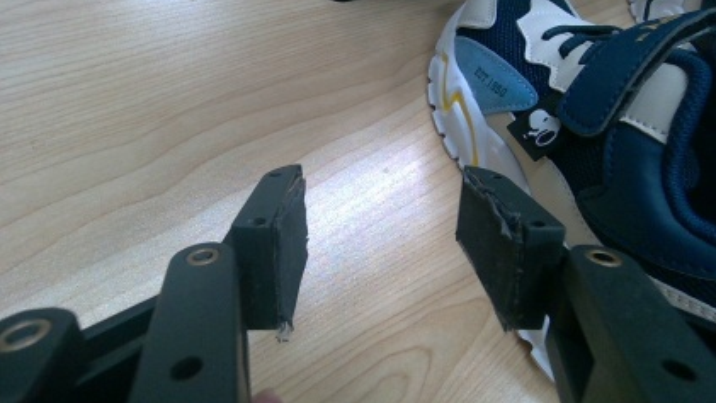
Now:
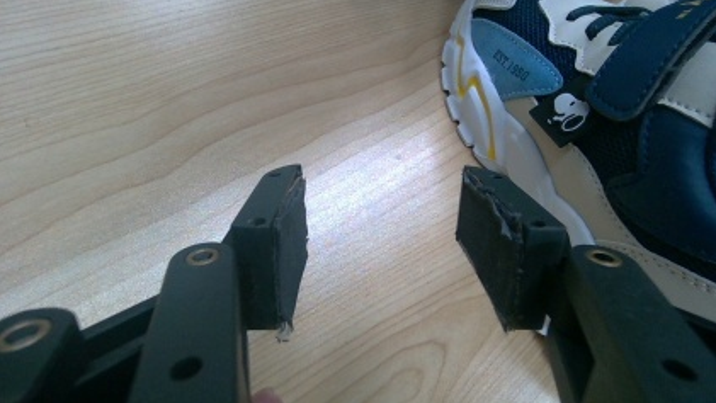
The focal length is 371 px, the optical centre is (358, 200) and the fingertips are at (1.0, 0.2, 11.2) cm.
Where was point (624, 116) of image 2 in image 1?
[589, 132]
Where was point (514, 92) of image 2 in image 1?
[494, 108]
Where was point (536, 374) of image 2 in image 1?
[519, 378]
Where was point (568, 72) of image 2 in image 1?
[543, 89]
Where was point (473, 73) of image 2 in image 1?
[456, 89]
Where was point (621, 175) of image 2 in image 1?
[589, 188]
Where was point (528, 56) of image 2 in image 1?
[506, 74]
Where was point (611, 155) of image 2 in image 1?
[580, 168]
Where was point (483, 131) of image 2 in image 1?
[467, 144]
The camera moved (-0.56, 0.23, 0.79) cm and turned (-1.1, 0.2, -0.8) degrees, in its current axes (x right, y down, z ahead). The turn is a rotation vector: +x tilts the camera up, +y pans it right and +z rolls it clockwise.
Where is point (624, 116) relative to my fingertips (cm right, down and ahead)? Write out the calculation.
In image 1: (589, 132)
Lens distortion: small
Corrected for the turn = (589, 132) rotated by (1.1, -0.2, 0.8) degrees = (589, 128)
Disparity in x = 589 − 624 = -35 px
Pixels from centre = 589 − 358 = 231 px
Depth = (focal length × move right − pixels from centre × move ahead) / disparity = (371 × (-0.56) − 231 × 0.79) / (-35) = (-207.76 − 182.49) / (-35) = -390.25 / (-35) = 11.2 cm
Right of the camera ≈ 8.2 cm
Down from the camera ≈ -2.6 cm
Offset = (right, down, depth) − fingertips = (8.2, -2.6, 11.2) − (1.0, 0.2, 11.2) = (7.2, -2.8, 0.0) cm
If I closed now, would that point be between the fingertips? no
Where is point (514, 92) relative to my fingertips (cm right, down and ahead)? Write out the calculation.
In image 1: (494, 108)
Lens distortion: small
Corrected for the turn = (494, 108) rotated by (1.1, -0.2, 0.8) degrees = (495, 102)
Disparity in x = 495 − 514 = -19 px
Pixels from centre = 495 − 358 = 137 px
Depth = (focal length × move right − pixels from centre × move ahead) / disparity = (371 × (-0.56) − 137 × 0.79) / (-19) = (-207.76 − 108.23) / (-19) = -315.99 / (-19) = 16.6 cm
Right of the camera = (x − centre x) × depth / focal length = (514 − 358) × 16.6 / 371 = 7.0 cm
Down from the camera = (y − centre y) × depth / focal length = (92 − 200) × 16.6 / 371 = -4.8 cm
Offset = (right, down, depth) − fingertips = (7.0, -4.8, 16.6) − (1.0, 0.2, 11.2) = (6.0, -5.0, 5.4) cm
If I closed now, would that point be between the fingertips? no
